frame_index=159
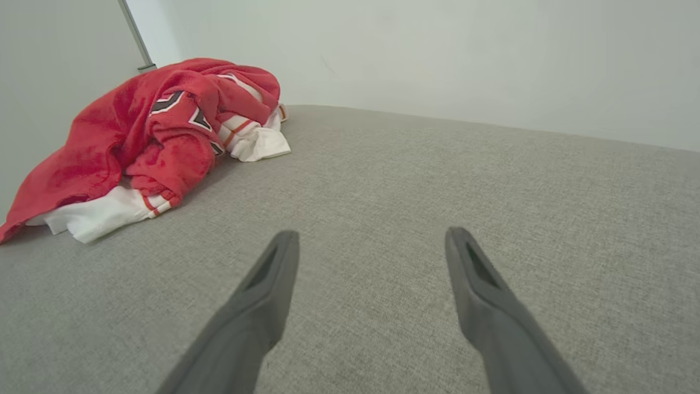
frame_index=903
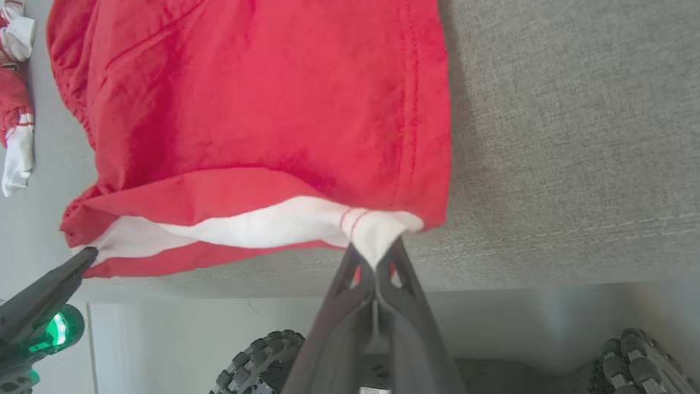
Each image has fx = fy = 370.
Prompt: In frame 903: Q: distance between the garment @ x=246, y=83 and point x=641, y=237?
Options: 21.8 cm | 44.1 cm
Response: 21.8 cm

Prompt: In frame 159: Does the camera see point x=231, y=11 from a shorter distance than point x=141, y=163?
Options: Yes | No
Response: No

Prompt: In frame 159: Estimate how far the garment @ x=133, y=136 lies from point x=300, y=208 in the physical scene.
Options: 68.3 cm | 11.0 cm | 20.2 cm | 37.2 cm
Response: 20.2 cm

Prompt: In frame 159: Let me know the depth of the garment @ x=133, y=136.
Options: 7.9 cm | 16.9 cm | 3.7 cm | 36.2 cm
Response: 36.2 cm

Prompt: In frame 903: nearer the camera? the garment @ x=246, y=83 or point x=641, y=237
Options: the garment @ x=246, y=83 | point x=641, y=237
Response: point x=641, y=237

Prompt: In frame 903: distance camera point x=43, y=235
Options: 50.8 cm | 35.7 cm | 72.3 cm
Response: 50.8 cm

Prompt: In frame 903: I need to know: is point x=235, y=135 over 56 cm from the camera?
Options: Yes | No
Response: No

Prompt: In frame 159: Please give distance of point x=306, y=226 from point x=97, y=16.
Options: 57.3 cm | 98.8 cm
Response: 98.8 cm

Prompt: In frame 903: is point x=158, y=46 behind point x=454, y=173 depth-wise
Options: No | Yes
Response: Yes

